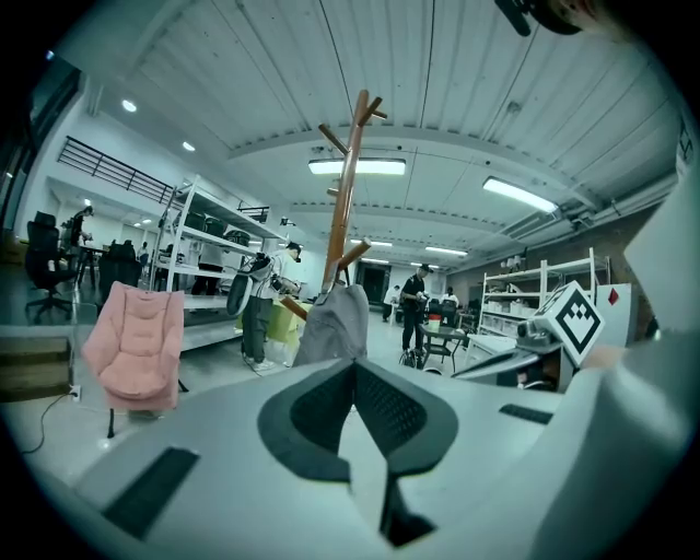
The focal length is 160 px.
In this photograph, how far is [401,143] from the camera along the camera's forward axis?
1384 millimetres

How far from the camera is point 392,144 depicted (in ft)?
5.143

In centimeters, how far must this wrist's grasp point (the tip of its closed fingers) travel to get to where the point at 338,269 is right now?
20.3

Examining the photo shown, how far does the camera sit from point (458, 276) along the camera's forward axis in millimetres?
4954

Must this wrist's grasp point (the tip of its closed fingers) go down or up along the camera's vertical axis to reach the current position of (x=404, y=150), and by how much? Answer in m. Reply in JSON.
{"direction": "up", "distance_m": 1.613}

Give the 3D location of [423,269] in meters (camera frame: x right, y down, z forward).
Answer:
(1.315, -0.176, 2.834)

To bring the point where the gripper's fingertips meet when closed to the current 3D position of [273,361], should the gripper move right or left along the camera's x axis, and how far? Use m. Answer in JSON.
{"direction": "left", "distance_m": 0.988}

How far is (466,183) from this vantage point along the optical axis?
1.920 m

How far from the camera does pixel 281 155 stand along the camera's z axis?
190.6cm

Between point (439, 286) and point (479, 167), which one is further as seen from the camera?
point (439, 286)

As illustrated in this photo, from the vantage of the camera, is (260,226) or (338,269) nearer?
(338,269)

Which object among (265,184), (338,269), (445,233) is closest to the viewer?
(338,269)

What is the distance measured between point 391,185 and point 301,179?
1511 millimetres

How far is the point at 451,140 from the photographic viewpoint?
1.209m

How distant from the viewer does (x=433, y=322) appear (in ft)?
7.996

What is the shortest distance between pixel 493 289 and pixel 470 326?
156.0 cm

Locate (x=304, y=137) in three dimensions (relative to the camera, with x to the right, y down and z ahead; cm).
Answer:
(-53.3, -162.7, 149.6)

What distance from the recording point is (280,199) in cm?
308.5

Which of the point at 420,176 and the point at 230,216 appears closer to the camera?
the point at 230,216

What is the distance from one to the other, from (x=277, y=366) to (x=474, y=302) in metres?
5.317

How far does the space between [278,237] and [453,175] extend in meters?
2.958

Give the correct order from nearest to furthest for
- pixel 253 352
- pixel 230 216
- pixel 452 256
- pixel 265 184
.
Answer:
pixel 253 352 < pixel 230 216 < pixel 265 184 < pixel 452 256

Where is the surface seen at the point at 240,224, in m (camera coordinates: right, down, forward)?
(-1.670, -0.821, 2.131)

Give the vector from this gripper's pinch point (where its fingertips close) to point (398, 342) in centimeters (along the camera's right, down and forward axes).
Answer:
(101.6, 132.5, 323.7)

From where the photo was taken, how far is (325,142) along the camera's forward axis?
4.907 feet

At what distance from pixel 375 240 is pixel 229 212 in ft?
11.912

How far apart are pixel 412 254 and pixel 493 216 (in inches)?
94.27
